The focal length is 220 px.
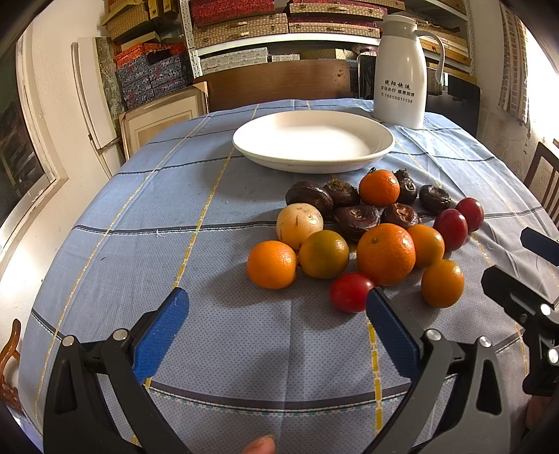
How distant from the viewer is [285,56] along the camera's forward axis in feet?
3.044

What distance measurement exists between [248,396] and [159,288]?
0.397ft

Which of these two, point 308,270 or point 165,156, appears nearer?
point 308,270

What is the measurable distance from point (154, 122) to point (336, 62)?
3.705 feet

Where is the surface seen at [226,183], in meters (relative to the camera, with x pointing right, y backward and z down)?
(-0.067, -0.280, -0.063)

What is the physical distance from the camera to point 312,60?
2.969 feet

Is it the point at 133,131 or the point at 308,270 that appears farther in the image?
the point at 133,131

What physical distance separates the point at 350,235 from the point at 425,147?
31.4 centimetres

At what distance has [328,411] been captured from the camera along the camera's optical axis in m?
0.091

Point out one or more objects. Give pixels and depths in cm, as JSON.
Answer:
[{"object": "cherry tomato", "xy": [349, 291], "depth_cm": 13.1}, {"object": "blue checked tablecloth", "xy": [217, 349], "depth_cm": 12.8}, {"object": "empty white plate", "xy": [269, 128], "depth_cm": 37.7}, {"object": "white thermos jug", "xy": [400, 70], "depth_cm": 31.6}, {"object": "pale round fruit", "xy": [299, 226], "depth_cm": 16.9}]

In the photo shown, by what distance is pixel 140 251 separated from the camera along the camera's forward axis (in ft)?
0.671

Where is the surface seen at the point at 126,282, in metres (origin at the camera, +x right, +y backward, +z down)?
(-0.153, -0.175, 0.053)

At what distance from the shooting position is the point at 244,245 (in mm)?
196

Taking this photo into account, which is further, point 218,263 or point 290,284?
point 218,263

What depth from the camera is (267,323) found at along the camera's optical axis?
0.141 metres

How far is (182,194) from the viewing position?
0.275 m

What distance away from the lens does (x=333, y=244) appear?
14.8 cm

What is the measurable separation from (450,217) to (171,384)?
10.45 inches
